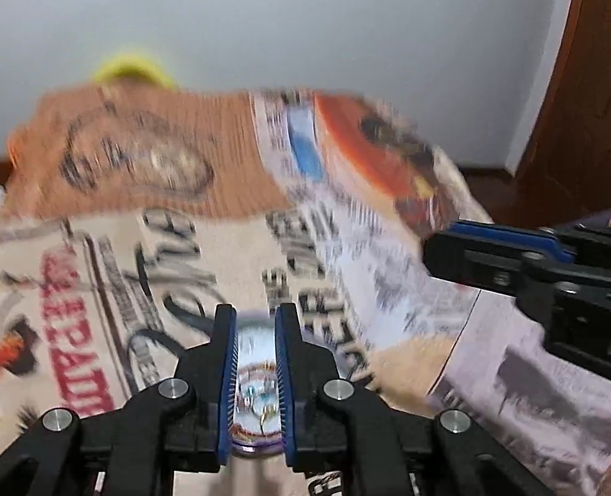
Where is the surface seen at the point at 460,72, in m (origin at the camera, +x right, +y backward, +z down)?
(0.771, -1.579, -0.821)

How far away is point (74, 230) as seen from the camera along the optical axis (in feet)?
1.215

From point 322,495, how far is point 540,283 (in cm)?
18.5

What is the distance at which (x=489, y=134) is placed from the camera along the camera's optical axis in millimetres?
1916

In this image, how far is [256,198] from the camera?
0.508 metres

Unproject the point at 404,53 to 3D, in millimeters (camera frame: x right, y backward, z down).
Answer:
(445, -1433, -815)

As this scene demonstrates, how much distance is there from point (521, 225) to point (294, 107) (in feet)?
5.220

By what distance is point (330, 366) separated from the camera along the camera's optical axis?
0.098 m

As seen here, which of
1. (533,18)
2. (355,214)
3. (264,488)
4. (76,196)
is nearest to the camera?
(264,488)

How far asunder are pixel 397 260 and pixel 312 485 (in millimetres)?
273

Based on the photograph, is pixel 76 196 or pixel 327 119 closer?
pixel 76 196

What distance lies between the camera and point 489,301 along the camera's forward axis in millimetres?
401

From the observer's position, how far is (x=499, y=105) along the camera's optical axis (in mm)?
1797

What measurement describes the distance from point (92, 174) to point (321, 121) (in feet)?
1.456

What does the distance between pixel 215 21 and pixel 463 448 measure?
4.510ft

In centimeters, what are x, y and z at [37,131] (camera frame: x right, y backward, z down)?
(-39.3, -43.7, -16.9)

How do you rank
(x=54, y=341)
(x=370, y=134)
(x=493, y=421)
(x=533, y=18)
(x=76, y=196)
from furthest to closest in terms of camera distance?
(x=533, y=18), (x=370, y=134), (x=76, y=196), (x=493, y=421), (x=54, y=341)

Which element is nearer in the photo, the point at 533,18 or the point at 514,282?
the point at 514,282

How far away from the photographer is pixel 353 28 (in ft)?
4.238

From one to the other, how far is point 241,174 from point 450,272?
473 mm

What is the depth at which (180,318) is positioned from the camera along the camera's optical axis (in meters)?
0.289

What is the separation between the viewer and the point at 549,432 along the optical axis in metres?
0.254

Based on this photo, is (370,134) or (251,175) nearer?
(251,175)
